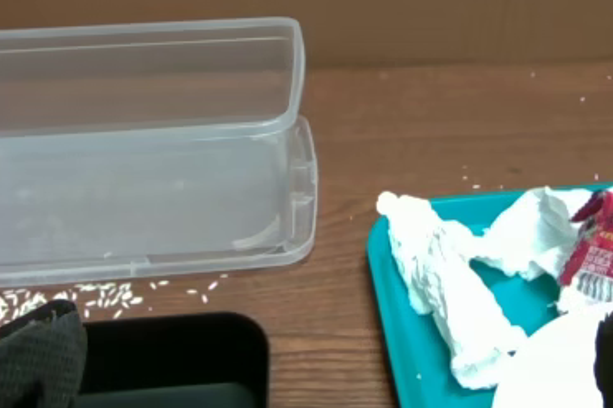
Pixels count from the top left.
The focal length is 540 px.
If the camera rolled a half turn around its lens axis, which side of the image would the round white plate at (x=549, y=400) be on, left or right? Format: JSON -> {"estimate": "left"}
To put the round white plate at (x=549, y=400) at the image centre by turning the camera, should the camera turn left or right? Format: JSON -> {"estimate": "right"}
